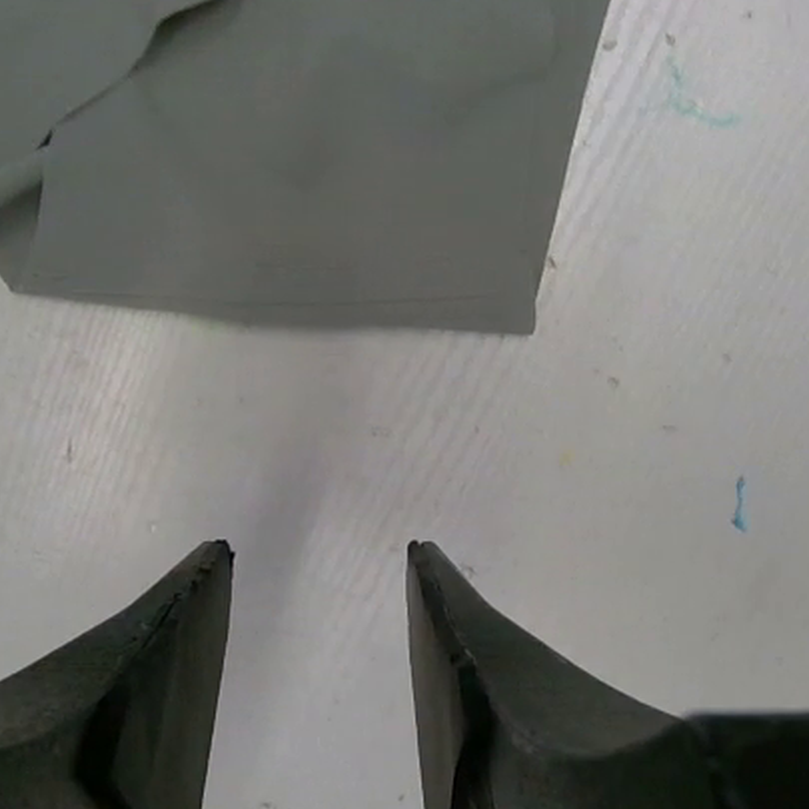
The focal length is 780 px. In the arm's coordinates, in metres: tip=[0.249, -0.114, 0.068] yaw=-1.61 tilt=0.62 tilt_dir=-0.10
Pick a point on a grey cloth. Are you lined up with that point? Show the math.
Grey cloth: at (314, 132)
Going straight down, the gripper lands at: (319, 466)
Offset right in the image ~ -0.001 m
Offset up in the image ~ 0.083 m
Image right, in the arm's axes = (cos(yaw), sin(yaw)) = (cos(-1.61), sin(-1.61)) = (-0.039, -0.999)
Image up, in the arm's axes = (-sin(yaw), cos(yaw)) = (0.999, -0.039)
Move = offset right * image right + offset up * image up = -0.001 * (-0.039, -0.999) + 0.083 * (0.999, -0.039) = (0.083, -0.002) m
Target = tip + move = (0.249, -0.114) + (0.083, -0.002) = (0.332, -0.116) m
Distance to move = sqrt(0.083**2 + (-0.002)**2) = 0.083 m
Lined up (within 0.02 m)? 0.083 >= 0.02, so no
